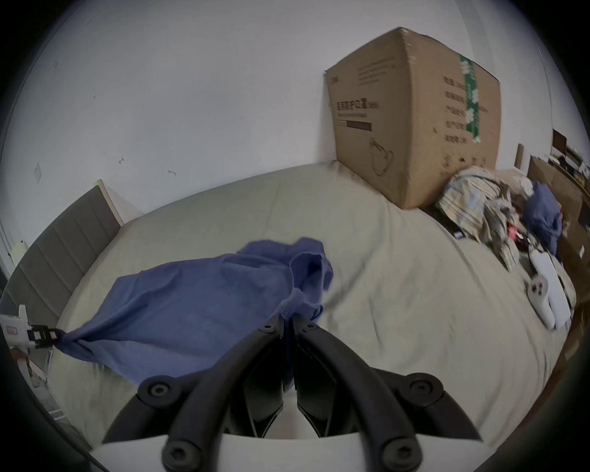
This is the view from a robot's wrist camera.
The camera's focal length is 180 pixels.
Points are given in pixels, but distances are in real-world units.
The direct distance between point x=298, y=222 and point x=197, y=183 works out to 0.75 m.
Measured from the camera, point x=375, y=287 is 0.28 m away.
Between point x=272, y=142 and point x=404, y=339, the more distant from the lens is point x=272, y=142.
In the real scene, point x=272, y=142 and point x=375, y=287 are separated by 0.85 m, point to point.
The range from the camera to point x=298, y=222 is 0.48 m.
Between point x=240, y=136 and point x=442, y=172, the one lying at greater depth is point x=240, y=136.
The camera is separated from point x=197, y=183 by 0.91 m.
